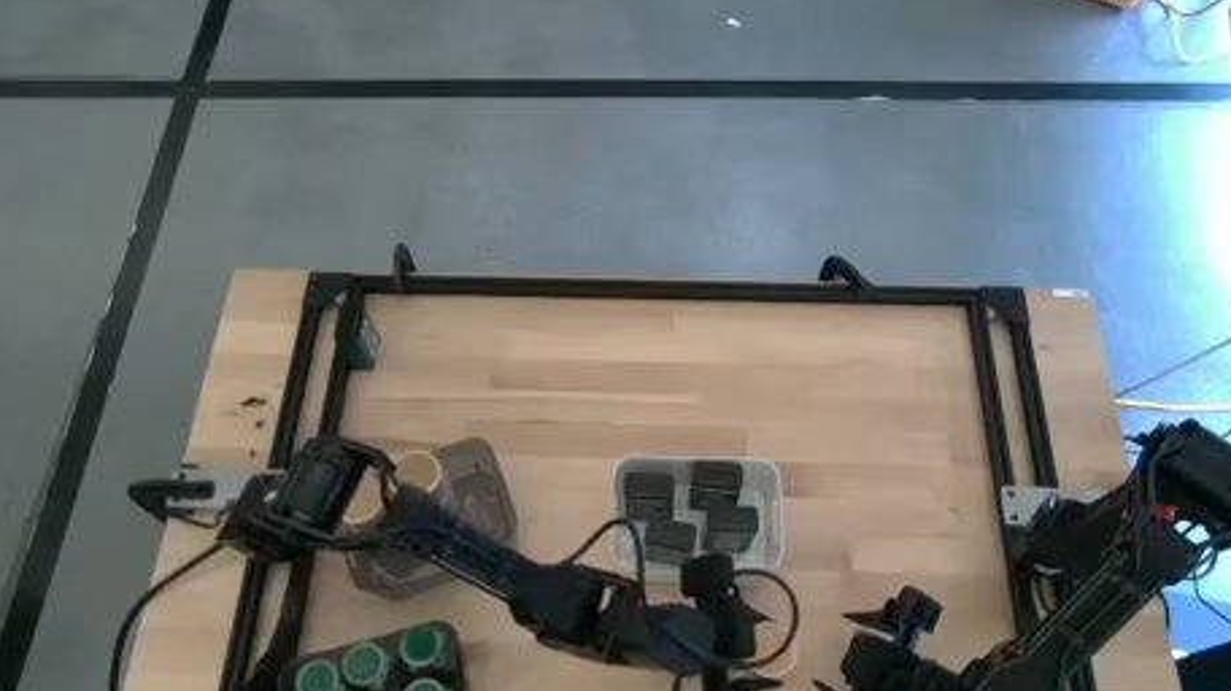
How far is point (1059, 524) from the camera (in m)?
0.902
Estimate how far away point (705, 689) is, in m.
0.861
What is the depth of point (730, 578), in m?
0.892
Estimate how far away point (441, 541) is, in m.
0.718
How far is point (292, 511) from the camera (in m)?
0.693
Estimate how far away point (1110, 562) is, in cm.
66.6
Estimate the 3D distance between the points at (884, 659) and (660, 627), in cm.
23.6
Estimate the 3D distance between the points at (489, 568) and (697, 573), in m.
0.254
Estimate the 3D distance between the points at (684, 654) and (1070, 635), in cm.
31.6
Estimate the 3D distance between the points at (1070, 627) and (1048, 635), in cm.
1.8
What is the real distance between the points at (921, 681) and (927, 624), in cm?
7.7
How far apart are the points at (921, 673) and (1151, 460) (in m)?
0.293
